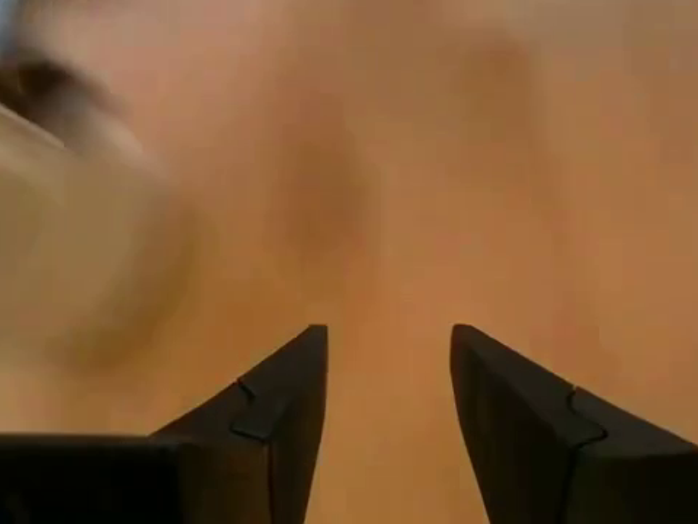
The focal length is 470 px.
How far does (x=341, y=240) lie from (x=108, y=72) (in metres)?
0.254

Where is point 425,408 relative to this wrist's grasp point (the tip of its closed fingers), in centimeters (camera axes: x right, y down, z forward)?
(2.3, 4.2, 9.1)

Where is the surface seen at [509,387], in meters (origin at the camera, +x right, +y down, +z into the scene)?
(0.025, 0.020, 0.074)

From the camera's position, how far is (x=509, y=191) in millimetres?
225

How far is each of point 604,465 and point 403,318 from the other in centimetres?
16.3

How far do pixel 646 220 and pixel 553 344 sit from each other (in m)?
0.068

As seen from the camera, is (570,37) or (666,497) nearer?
(666,497)

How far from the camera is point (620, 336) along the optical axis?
0.187m

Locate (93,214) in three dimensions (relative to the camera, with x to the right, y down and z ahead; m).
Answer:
(-0.118, -0.022, 0.216)

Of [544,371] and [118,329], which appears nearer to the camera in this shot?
[544,371]

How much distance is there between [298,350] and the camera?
89 millimetres

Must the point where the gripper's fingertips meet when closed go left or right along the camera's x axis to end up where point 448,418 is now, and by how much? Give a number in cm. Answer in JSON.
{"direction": "right", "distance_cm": 3.2}

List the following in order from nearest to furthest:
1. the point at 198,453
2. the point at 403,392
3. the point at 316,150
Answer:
the point at 198,453, the point at 403,392, the point at 316,150

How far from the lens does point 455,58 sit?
0.874ft

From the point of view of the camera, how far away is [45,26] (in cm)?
40.6

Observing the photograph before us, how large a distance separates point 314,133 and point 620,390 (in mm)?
197

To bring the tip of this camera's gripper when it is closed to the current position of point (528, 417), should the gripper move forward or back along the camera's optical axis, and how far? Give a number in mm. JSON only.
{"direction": "back", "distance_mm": 41}

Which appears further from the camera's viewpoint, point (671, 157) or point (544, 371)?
point (671, 157)

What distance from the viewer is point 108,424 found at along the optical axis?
24.4 centimetres

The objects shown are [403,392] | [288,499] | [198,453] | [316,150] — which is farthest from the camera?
[316,150]

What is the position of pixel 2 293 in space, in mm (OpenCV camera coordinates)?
(-150, 14, 201)

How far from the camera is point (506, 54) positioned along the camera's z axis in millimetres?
256

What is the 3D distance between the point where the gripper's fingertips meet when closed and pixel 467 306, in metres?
0.109

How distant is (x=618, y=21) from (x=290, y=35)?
19.3 centimetres

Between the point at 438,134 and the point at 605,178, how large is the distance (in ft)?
0.274

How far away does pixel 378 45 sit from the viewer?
0.939ft

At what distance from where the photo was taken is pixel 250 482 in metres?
0.052
